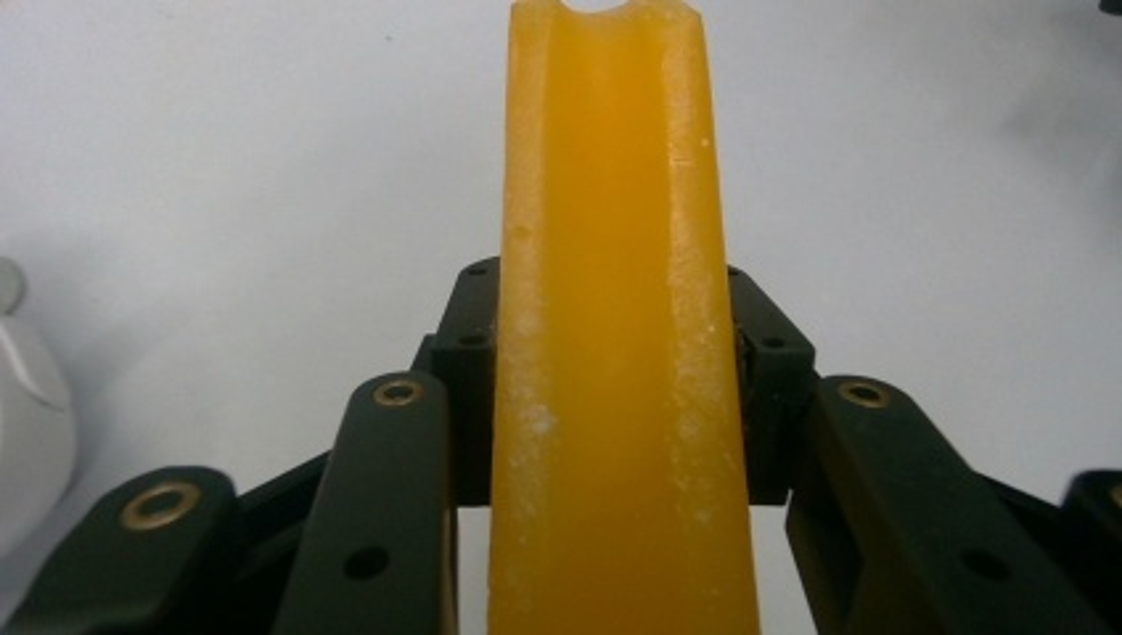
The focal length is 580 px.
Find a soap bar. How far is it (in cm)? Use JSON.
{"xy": [620, 530], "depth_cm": 6.9}
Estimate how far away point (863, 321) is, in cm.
23.3
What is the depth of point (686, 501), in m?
0.07
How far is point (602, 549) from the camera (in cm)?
6.9
